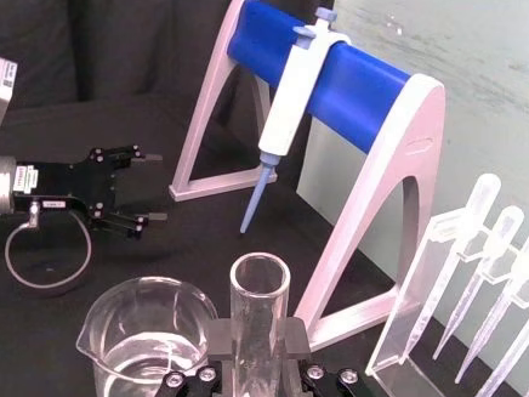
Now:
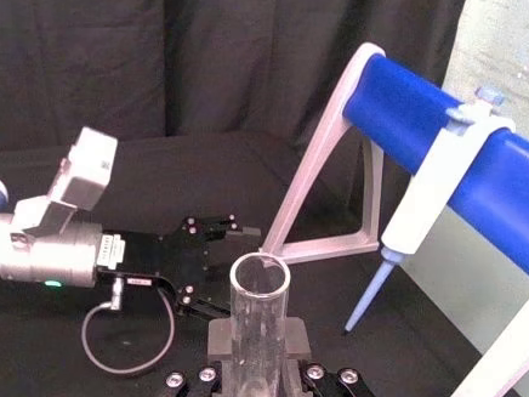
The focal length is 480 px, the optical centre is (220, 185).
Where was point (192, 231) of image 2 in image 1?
[99, 159]
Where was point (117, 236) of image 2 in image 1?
[30, 166]
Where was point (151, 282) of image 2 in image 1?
[65, 204]
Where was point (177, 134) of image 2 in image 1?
[90, 98]
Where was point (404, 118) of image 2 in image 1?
[273, 47]
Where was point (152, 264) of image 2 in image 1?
[64, 187]
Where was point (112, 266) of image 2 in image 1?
[27, 191]
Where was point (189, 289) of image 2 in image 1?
[100, 205]
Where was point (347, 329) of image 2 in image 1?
[242, 232]
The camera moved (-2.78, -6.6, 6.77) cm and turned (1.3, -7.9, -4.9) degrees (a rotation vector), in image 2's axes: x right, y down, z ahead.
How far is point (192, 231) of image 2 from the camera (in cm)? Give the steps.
Match in image 1: (99, 159)
Lens distortion: small
With the camera's turn undone = (99, 159) rotated by (-1.3, 7.9, 4.9) degrees = (170, 163)
Parallax in y = 163 - 231 = -68 px
Pixels from centre = 163 - 185 = -22 px
Depth = (focal length · move down - pixels from centre · move ahead) / parallax = (480 · (-6.6) - (-22) · 6.77) / (-68) = (-3168 - (-148.94)) / (-68) = -3019.06 / (-68) = 44.4 cm
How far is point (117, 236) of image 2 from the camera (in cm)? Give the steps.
Match in image 1: (30, 166)
Lens distortion: small
With the camera's turn undone = (30, 166) rotated by (-1.3, 7.9, 4.9) degrees = (105, 165)
Parallax in y = 165 - 236 = -71 px
Pixels from centre = 165 - 185 = -20 px
Depth = (focal length · move down - pixels from centre · move ahead) / parallax = (480 · (-6.6) - (-20) · 6.77) / (-71) = (-3168 - (-135.4)) / (-71) = -3032.6 / (-71) = 42.7 cm
